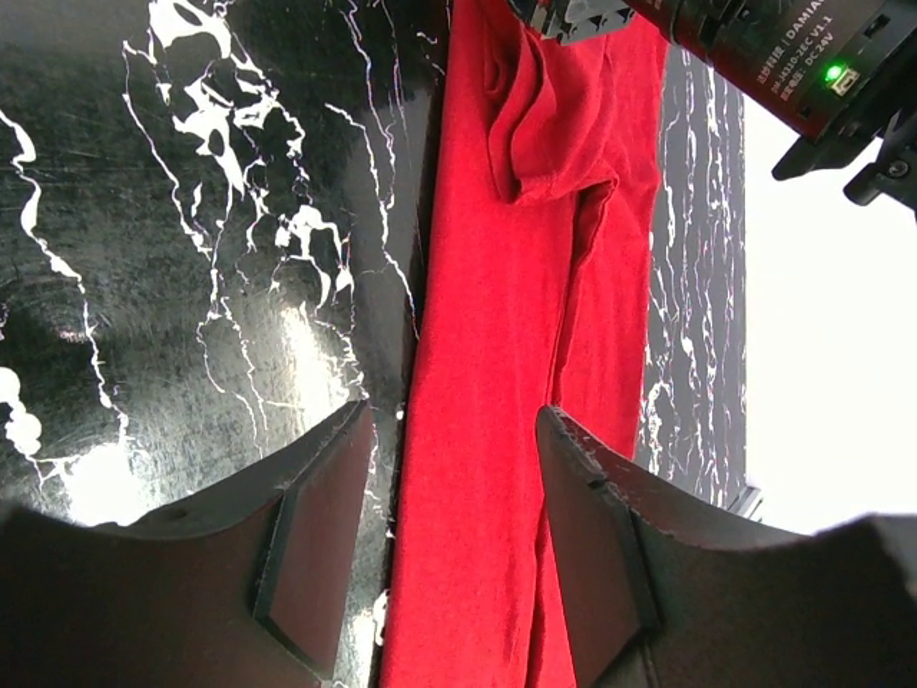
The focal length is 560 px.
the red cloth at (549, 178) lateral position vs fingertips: Right: 5.1 centimetres.
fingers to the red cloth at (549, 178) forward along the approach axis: 19.5 centimetres.
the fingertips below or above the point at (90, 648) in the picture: Above.
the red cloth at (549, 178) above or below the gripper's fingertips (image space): Above.
